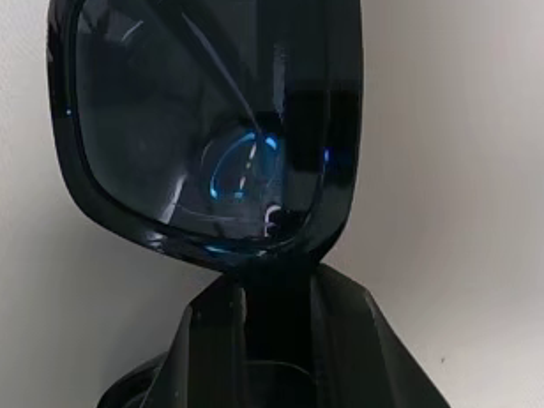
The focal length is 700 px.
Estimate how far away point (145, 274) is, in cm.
14.2
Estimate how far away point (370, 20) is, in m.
0.15
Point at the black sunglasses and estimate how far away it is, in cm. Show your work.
Pixel: (202, 101)
Edges: (50, 89), (362, 54)
Apparent span = √((362 - 50)² + (89 - 54)²) = 314 px
Real span ≈ 5.4 cm
Depth = focal length × real span / apparent span = 700 × 5.4 / 314 = 12.0 cm
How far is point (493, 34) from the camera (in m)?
0.15
